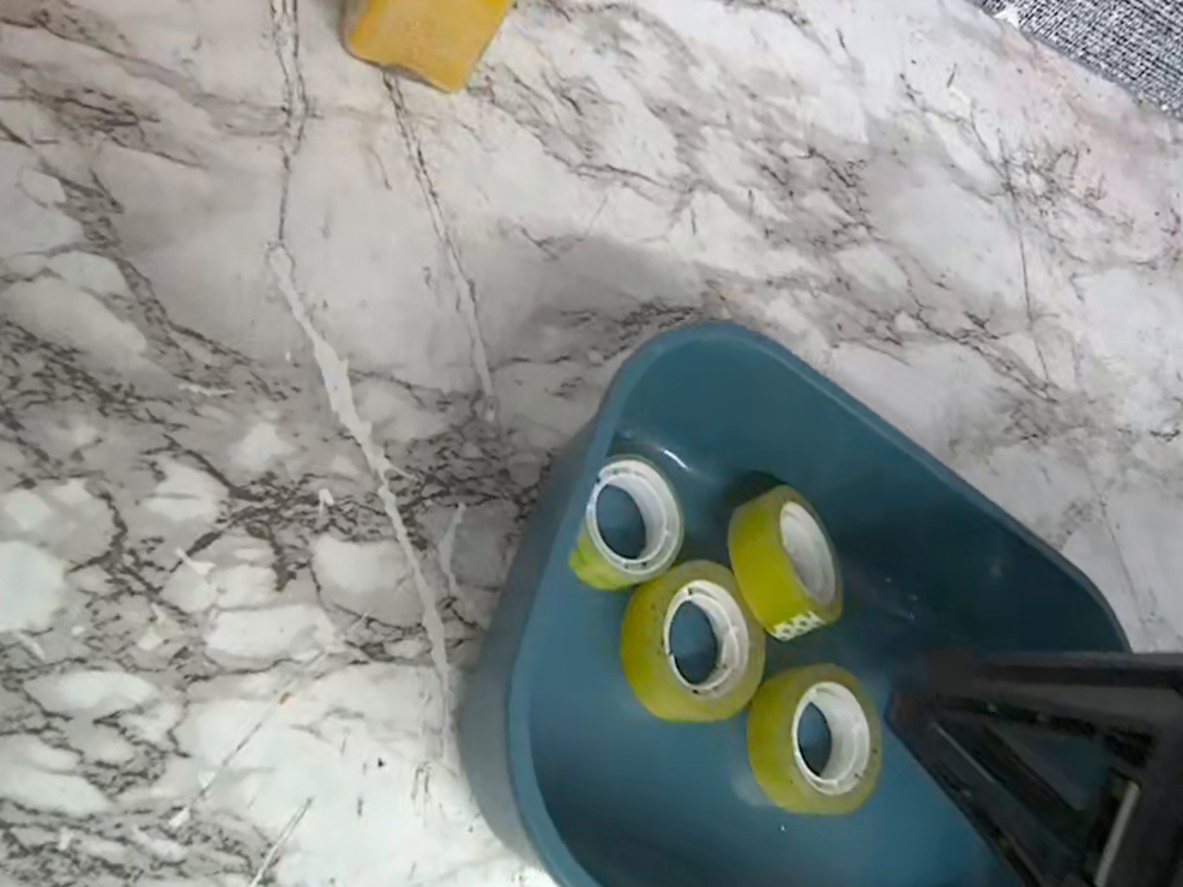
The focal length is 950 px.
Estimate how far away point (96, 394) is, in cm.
24.4
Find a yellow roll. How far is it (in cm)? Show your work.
Location: (776, 540)
Edge pixels: (752, 500), (815, 628)
Apparent size = sqrt((815 - 752)**2 + (628 - 500)**2) = 143 px
Actual size ~ 4.6 cm
Distance = focal length * actual size / apparent size = 950 * 4.6 / 143 = 30.6 cm
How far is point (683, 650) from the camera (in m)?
0.313
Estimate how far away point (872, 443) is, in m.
0.308
